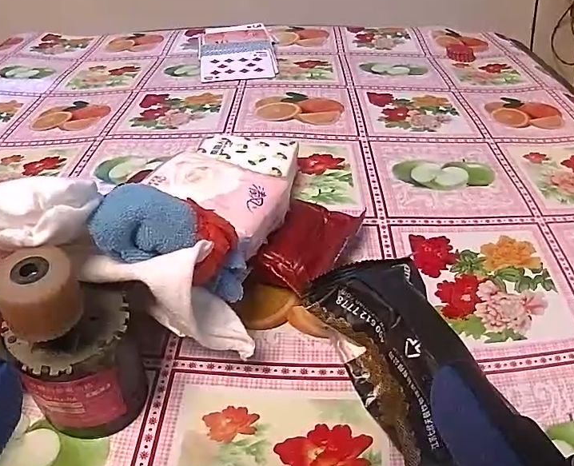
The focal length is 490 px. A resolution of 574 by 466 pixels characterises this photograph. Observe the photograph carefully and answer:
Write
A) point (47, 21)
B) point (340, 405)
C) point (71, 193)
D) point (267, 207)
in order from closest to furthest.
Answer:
point (71, 193)
point (340, 405)
point (267, 207)
point (47, 21)

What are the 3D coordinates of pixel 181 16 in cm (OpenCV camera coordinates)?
(-29.7, -63.9, 132.7)

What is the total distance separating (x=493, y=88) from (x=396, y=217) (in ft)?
0.99

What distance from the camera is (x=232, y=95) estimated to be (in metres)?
0.52

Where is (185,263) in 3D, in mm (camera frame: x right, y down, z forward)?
(-40, 12, 194)

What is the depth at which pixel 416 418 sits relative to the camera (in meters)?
0.20

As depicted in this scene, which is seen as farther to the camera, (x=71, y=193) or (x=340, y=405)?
(x=340, y=405)

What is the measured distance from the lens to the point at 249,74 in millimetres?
559

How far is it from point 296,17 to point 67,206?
4.298ft

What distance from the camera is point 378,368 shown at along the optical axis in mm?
231

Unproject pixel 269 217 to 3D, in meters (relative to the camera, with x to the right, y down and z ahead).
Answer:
(-0.009, -0.009, 0.270)

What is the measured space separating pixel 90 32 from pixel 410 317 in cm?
145.4

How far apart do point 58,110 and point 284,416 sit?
446mm

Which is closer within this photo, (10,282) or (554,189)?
(10,282)

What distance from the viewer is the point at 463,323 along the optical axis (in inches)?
10.42

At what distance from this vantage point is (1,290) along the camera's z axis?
6.08 inches

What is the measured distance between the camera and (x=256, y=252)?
27.6 cm

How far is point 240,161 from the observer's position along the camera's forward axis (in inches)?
13.78

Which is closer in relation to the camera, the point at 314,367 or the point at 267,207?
the point at 314,367

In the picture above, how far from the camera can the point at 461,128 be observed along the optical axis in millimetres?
453

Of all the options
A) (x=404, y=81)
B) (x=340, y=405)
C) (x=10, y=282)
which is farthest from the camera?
(x=404, y=81)

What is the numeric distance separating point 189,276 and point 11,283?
0.07 m

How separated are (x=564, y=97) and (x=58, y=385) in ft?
1.89
